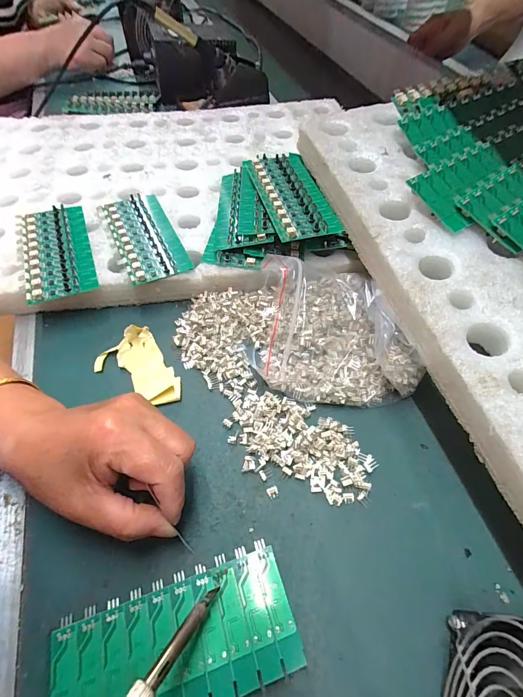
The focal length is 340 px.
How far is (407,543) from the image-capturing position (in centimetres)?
24.0

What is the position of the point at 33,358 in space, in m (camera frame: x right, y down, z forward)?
(-0.215, 0.009, 0.323)

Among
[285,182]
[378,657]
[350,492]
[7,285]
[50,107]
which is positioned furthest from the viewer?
[50,107]

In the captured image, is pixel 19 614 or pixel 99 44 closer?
pixel 19 614

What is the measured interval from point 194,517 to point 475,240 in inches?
12.15

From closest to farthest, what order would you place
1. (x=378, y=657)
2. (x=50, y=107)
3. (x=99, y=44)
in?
(x=378, y=657)
(x=50, y=107)
(x=99, y=44)

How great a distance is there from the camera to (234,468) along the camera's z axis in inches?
10.54

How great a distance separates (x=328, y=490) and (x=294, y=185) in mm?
298

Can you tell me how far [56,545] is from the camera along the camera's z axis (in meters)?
0.238

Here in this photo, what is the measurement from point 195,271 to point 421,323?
0.215 metres

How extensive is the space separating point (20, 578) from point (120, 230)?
0.308m

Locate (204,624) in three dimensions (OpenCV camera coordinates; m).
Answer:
(-0.035, 0.168, 0.208)

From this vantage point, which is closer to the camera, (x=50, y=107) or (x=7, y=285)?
(x=7, y=285)

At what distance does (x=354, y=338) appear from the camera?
324 mm

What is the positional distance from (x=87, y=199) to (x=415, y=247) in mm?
368

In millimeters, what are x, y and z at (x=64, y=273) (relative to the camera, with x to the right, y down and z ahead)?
(-191, -73, 331)

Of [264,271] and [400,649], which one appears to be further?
[264,271]

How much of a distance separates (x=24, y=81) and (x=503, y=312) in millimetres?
879

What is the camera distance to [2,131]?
1.646 ft

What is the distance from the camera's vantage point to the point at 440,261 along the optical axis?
0.896 feet

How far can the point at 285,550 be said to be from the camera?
23.7cm

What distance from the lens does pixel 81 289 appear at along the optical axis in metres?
0.327

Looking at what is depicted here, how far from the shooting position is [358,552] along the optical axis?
9.27 inches
